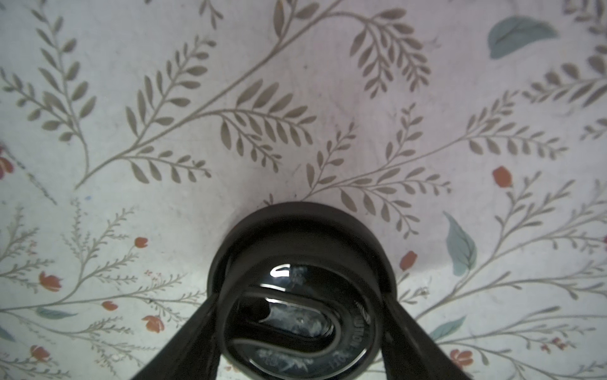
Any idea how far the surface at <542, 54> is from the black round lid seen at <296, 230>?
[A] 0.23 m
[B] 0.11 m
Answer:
[B] 0.11 m
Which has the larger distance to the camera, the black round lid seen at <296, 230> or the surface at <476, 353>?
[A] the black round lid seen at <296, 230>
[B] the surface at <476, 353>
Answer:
[B] the surface at <476, 353>
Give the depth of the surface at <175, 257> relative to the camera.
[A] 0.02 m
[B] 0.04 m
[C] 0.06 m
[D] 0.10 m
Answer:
[D] 0.10 m
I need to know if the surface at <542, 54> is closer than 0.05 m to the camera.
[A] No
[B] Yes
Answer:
[A] No
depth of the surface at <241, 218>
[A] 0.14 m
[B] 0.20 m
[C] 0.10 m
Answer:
[C] 0.10 m
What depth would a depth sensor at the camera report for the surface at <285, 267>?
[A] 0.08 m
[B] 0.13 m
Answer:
[A] 0.08 m
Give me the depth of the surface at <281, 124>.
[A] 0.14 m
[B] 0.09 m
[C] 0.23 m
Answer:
[B] 0.09 m
